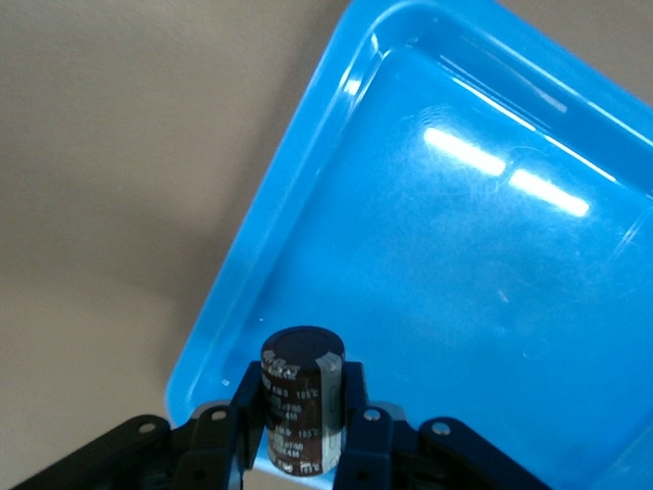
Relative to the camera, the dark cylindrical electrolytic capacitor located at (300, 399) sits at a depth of 5.1 inches.
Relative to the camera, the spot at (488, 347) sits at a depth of 9.6 inches.
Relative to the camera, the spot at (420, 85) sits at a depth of 7.6 inches.
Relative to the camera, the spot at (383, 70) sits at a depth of 7.5 inches.
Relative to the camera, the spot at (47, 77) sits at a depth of 7.3 inches.
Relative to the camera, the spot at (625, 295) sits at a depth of 9.3 inches.
